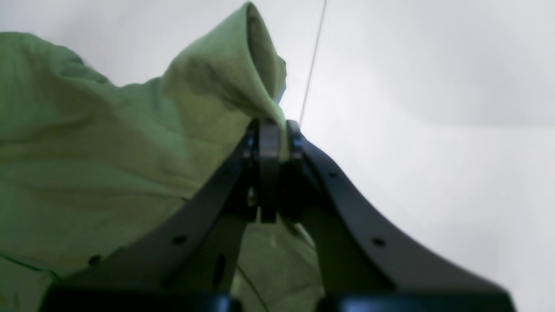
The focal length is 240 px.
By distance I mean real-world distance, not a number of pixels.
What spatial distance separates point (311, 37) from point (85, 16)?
0.185m

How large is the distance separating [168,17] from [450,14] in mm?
224

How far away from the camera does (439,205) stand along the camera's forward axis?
190 mm

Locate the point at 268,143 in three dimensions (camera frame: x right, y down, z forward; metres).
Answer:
(-0.004, -0.005, 0.094)

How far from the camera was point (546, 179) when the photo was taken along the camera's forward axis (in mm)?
188

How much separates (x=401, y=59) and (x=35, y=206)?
29.6 cm

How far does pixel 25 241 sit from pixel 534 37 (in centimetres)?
42.1

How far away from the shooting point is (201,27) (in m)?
0.190

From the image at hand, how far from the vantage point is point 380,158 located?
190 mm

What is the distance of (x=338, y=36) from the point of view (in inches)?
7.40

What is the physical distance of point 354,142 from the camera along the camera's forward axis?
0.623 ft

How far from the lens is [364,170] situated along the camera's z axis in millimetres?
191

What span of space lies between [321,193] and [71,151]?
185 millimetres

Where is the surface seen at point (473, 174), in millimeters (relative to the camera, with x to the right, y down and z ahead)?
(157, 14, 189)

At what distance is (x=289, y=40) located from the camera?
0.619 ft

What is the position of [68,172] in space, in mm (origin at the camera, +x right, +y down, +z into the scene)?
(-148, 12, 167)

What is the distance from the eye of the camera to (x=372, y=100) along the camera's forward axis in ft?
0.618

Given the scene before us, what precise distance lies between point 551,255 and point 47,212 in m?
0.395
